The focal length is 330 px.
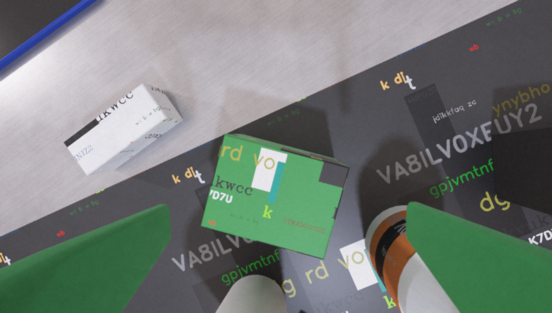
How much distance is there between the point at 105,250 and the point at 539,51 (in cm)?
29.1

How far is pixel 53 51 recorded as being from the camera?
9.91 inches

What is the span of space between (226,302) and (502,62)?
252 millimetres

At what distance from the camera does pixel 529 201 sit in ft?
0.676

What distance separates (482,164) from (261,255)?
0.577ft

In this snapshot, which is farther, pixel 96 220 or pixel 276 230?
pixel 96 220

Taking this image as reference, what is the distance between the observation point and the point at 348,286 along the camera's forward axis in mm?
251

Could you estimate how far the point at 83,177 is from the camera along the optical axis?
257mm

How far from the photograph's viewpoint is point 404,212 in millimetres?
224

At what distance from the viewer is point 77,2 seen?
0.788 ft

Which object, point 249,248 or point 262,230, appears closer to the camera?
point 262,230

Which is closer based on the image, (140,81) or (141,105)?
(141,105)

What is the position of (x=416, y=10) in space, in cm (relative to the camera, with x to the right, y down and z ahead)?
(10.1, -10.4, 23.6)

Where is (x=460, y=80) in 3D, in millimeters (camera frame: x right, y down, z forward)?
(132, -54, 237)

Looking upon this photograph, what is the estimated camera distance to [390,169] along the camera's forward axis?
0.799 ft

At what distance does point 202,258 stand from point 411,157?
0.176m

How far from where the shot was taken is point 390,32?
0.781 feet
